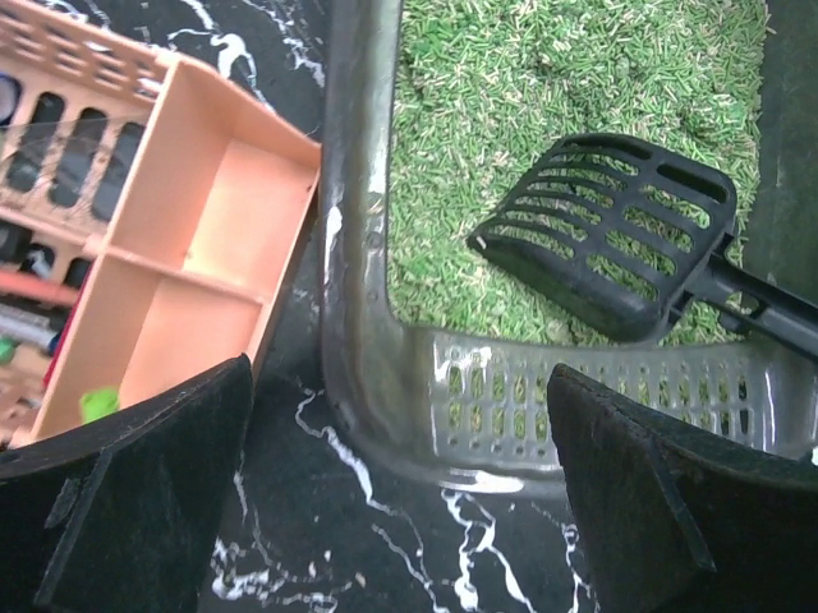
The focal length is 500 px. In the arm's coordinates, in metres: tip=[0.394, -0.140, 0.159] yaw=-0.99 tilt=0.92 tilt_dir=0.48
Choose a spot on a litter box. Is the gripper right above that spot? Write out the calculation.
Litter box: pixel (444, 405)
Spot straight below the gripper: (378, 361)
Error right in the picture ≈ 0.029 m
Error up in the picture ≈ -0.019 m
Picture right, in the arm's axes = (cos(yaw), sin(yaw)) = (cos(-0.99), sin(-0.99)) = (0.549, -0.836)
Picture up, in the arm's axes = (-sin(yaw), cos(yaw)) = (0.836, 0.549)
Move = error right · picture right + error up · picture up = 0.029 · (0.549, -0.836) + (-0.019) · (0.836, 0.549) = (0.000, -0.035) m
Goal = tip + move = (0.394, -0.140) + (0.000, -0.035) = (0.394, -0.175) m
Length of the move = √(0.000² + (-0.035)²) = 0.035 m
Lined up (within 0.02 m)? 0.035 ≥ 0.02, so no
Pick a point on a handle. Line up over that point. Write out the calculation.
Handle: pixel (782, 316)
Spot straight below the gripper: (378, 361)
Error right in the picture ≈ 0.187 m
Error up in the picture ≈ 0.021 m
Picture right, in the arm's axes = (cos(yaw), sin(yaw)) = (cos(-0.99), sin(-0.99)) = (0.549, -0.836)
Picture up, in the arm's axes = (-sin(yaw), cos(yaw)) = (0.836, 0.549)
Move = error right · picture right + error up · picture up = 0.187 · (0.549, -0.836) + 0.021 · (0.836, 0.549) = (0.120, -0.145) m
Goal = tip + move = (0.394, -0.140) + (0.120, -0.145) = (0.514, -0.285) m
Length of the move = √(0.120² + (-0.145)²) = 0.188 m
Lined up before moving (within 0.02 m)? 0.188 ≥ 0.02, so no
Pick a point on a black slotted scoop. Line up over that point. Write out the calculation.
Black slotted scoop: pixel (615, 229)
Spot straight below the gripper: (378, 361)
Error right in the picture ≈ 0.115 m
Error up in the picture ≈ 0.062 m
Picture right, in the arm's axes = (cos(yaw), sin(yaw)) = (cos(-0.99), sin(-0.99)) = (0.549, -0.836)
Picture up, in the arm's axes = (-sin(yaw), cos(yaw)) = (0.836, 0.549)
Move = error right · picture right + error up · picture up = 0.115 · (0.549, -0.836) + 0.062 · (0.836, 0.549) = (0.115, -0.062) m
Goal = tip + move = (0.394, -0.140) + (0.115, -0.062) = (0.509, -0.202) m
Length of the move = √(0.115² + (-0.062)²) = 0.131 m
Lined up before moving (within 0.02 m)? 0.131 ≥ 0.02, so no
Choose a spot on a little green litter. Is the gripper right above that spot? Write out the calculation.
Little green litter: pixel (501, 77)
Spot straight below the gripper: (378, 361)
Error right in the picture ≈ 0.070 m
Error up in the picture ≈ 0.152 m
Picture right, in the arm's axes = (cos(yaw), sin(yaw)) = (cos(-0.99), sin(-0.99)) = (0.549, -0.836)
Picture up, in the arm's axes = (-sin(yaw), cos(yaw)) = (0.836, 0.549)
Move = error right · picture right + error up · picture up = 0.070 · (0.549, -0.836) + 0.152 · (0.836, 0.549) = (0.166, 0.025) m
Goal = tip + move = (0.394, -0.140) + (0.166, 0.025) = (0.560, -0.115) m
Length of the move = √(0.166² + 0.025²) = 0.168 m
Lined up (within 0.02 m)? 0.168 ≥ 0.02, so no
